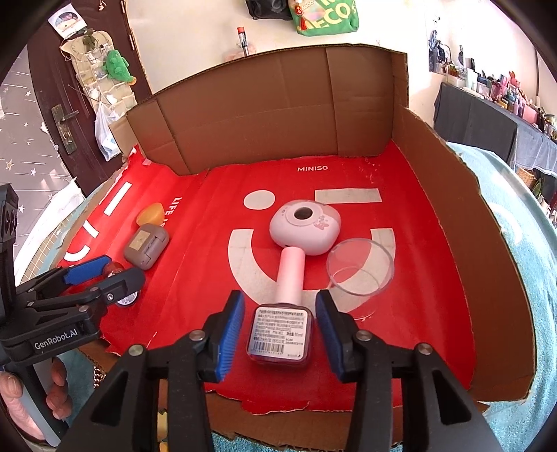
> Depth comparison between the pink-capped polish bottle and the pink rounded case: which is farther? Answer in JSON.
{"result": "pink rounded case"}
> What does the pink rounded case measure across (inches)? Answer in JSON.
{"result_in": 2.0}
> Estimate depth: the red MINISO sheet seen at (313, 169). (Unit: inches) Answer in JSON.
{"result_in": 9.2}
